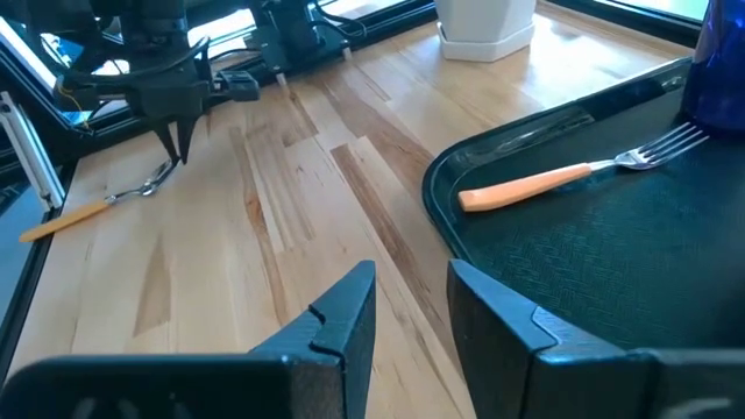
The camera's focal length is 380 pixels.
Estimate the left/right move needed to align the gripper with the fork at pixel column 487, row 198. 0.075m right
Relative to the gripper, is the tray at pixel column 619, row 249 on the left? Write 1 for yes and 0 for no. 0
How far must the jaws travel forward to reach the level of the fork at pixel column 487, row 198? About 0.191m
Forward gap along the approach axis between gripper tips and the tray at pixel column 619, row 249? About 0.144m
